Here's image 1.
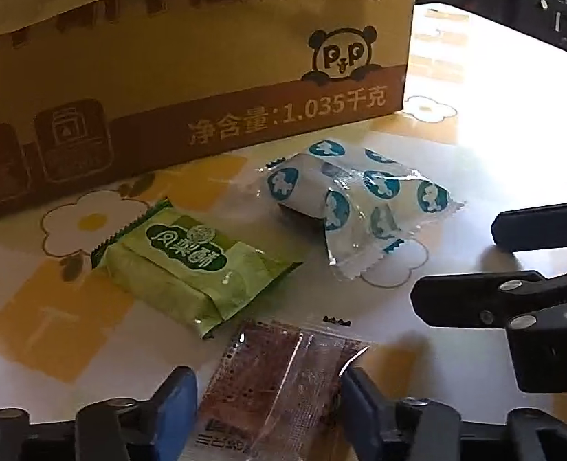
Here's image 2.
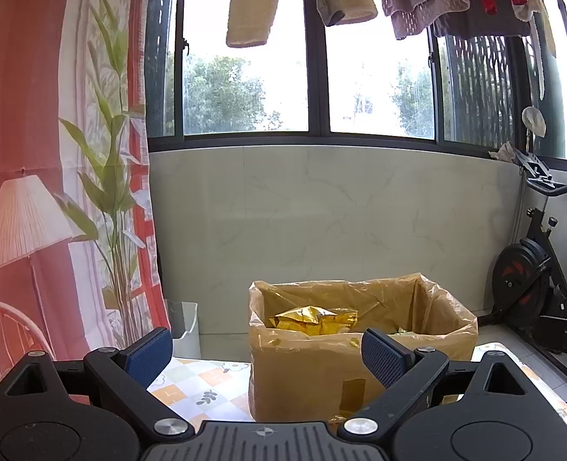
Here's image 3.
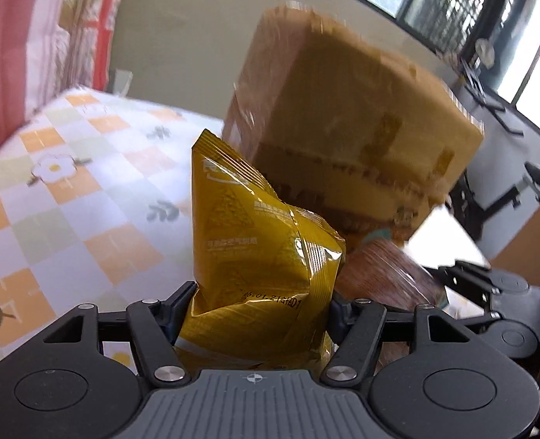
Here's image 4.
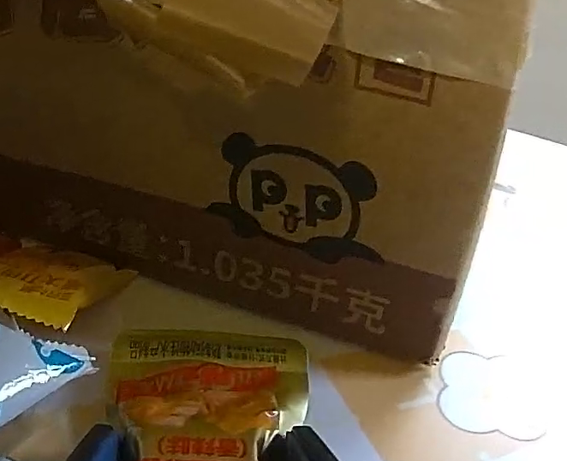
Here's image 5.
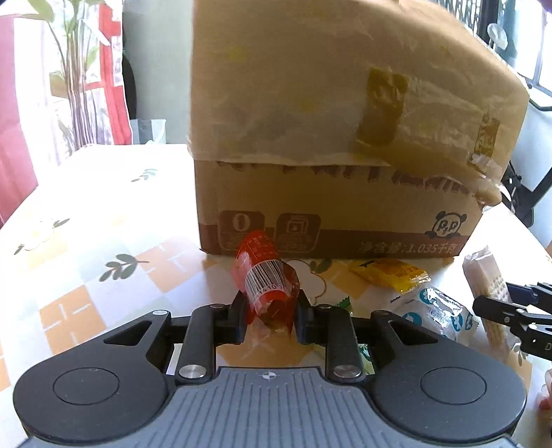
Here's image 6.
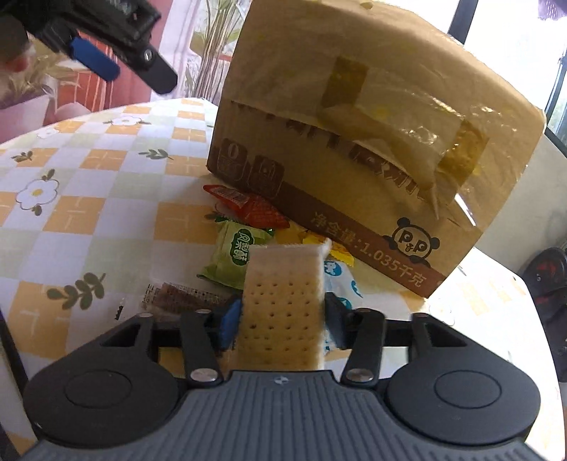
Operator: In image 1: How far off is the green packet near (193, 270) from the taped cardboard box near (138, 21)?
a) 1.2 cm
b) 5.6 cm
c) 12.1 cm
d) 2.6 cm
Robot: c)
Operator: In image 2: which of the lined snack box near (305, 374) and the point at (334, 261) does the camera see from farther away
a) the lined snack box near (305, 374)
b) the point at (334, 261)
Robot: b)
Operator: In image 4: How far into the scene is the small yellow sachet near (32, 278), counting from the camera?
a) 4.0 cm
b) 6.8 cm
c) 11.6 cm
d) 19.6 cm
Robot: d)
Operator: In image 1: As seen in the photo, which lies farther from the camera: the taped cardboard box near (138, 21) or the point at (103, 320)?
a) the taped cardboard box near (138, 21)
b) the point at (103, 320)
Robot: a)
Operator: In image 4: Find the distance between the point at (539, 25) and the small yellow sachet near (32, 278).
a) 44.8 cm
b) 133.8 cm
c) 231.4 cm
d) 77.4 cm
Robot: b)
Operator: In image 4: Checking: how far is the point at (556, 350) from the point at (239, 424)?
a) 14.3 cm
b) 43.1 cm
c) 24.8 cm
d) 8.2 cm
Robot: a)
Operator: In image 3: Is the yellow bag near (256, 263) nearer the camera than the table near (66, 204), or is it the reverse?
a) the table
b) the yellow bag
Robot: b)
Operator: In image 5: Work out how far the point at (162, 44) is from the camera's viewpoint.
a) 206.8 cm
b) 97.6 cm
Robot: b)
